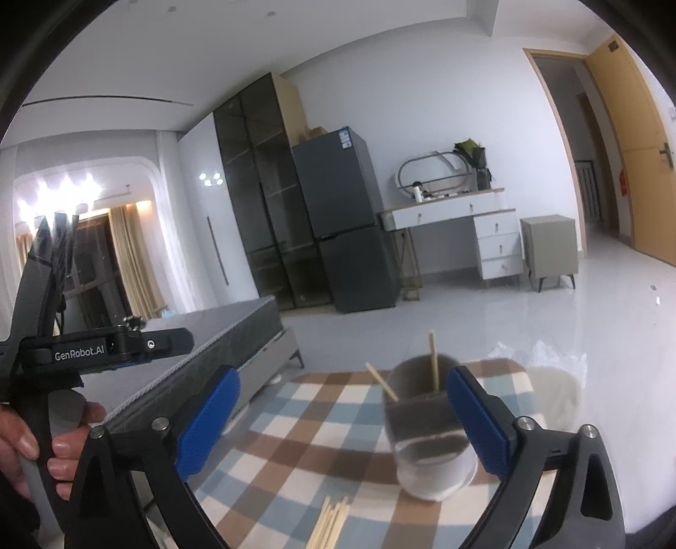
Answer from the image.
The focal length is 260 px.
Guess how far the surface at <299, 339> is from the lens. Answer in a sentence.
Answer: By my estimate, the surface at <299, 339> is 6.1 ft from the camera.
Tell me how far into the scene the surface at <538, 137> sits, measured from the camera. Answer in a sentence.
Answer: The range from the camera to the surface at <538, 137> is 4.8 ft.
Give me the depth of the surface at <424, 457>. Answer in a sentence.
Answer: In camera coordinates, the surface at <424, 457> has a depth of 0.8 ft.
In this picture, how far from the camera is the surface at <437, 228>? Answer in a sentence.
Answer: Seen from the camera, the surface at <437, 228> lies at a depth of 7.1 ft.
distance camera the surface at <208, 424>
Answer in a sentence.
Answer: The distance between the lens and the surface at <208, 424> is 0.3 ft.
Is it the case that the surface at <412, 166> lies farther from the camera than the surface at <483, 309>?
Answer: Yes.
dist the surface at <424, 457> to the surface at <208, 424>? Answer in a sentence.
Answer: The surface at <424, 457> and the surface at <208, 424> sit about 0.9 ft from each other.
